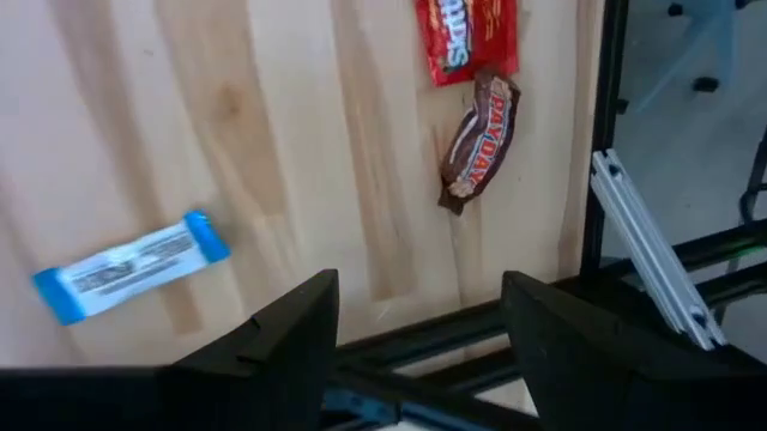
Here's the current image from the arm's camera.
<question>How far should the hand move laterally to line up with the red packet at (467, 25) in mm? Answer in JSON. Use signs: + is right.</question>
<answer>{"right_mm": 37}</answer>
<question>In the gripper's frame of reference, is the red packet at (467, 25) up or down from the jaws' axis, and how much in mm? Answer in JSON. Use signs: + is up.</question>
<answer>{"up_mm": 85}</answer>
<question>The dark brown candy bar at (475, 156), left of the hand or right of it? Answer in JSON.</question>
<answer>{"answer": "right"}</answer>
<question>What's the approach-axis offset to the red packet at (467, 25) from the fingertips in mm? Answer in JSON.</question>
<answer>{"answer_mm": 158}</answer>
